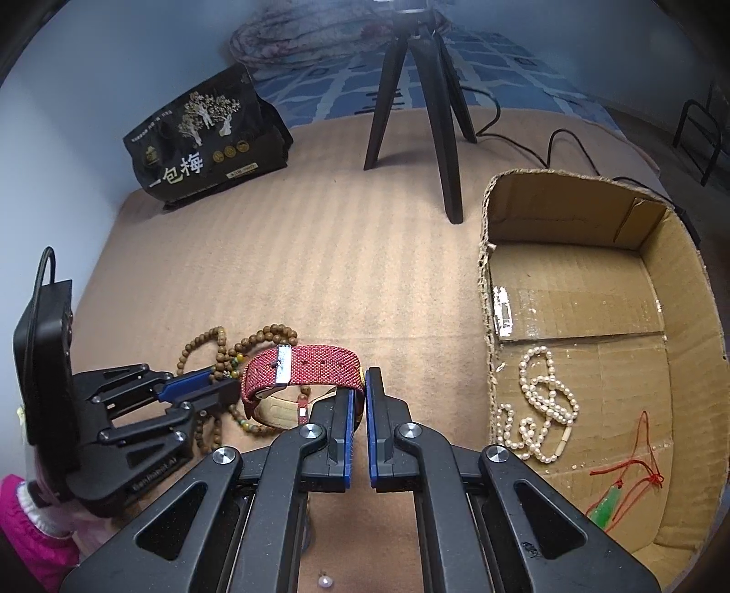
Camera-to-pixel (478,366) range in centimetres? Leave out the unit. 15.8
If you measured from the camera, would the red watch strap @ (301,372) or pixel (212,351) be closer? red watch strap @ (301,372)
Find the real distance, not the image one, between the cardboard box @ (593,319) and the red watch strap @ (301,372). [centimetres] Leave out the unit. 18.3
Depth reading at the cardboard box @ (593,319) in centimetres? Leave out the unit. 14.0
What is the distance between the camera and pixel (259,392) in centimetres? Leave out the unit. 10.2
Given pixel (312,487) and pixel (504,277), return the one farther from the camera. pixel (504,277)
